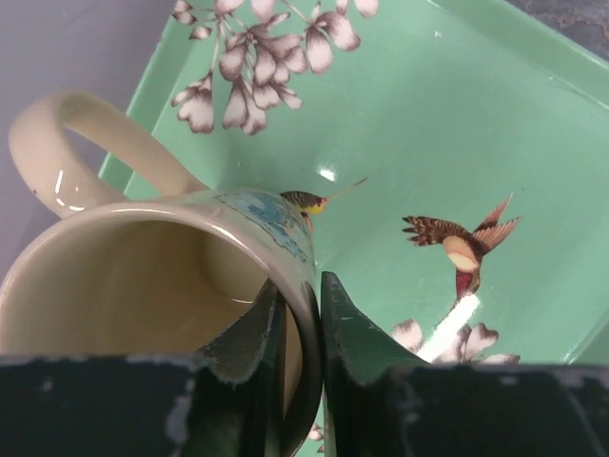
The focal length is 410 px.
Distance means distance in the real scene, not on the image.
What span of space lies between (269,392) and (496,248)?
0.639ft

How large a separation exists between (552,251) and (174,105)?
0.232 meters

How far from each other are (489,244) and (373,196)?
0.071m

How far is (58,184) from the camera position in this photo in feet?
0.392

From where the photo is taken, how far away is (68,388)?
33 mm

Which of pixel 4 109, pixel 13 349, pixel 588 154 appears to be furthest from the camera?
pixel 588 154

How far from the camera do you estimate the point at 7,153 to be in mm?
202

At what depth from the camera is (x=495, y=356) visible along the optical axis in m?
0.241

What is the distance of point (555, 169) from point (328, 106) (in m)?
0.128

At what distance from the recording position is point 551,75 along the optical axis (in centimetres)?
21.2

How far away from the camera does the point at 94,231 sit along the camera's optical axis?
0.117 metres

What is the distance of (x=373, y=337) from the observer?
86mm

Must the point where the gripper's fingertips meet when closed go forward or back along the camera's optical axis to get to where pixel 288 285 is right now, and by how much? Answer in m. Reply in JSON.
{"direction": "back", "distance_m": 0.040}

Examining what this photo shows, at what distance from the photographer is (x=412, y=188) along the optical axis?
232 mm

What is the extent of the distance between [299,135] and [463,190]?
9.7cm

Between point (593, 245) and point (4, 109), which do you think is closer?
point (4, 109)

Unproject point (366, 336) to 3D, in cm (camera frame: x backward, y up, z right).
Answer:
(-8.7, -2.3, 1.3)

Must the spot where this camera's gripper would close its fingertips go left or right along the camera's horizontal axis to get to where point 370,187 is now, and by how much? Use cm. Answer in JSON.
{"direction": "right", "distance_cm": 3.8}

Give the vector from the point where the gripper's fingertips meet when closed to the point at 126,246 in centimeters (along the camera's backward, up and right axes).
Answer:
(0.6, 1.3, -6.2)

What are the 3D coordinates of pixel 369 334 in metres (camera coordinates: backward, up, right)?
(-0.088, -0.023, 0.014)

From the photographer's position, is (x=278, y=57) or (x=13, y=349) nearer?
(x=13, y=349)

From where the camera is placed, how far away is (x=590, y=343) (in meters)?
0.231

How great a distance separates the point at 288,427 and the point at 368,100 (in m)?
0.174

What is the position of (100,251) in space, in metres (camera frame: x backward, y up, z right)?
(-0.130, -0.007, -0.064)

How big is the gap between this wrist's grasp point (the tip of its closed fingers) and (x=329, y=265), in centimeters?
9.7

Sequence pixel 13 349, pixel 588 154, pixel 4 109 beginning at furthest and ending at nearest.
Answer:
pixel 588 154 → pixel 4 109 → pixel 13 349
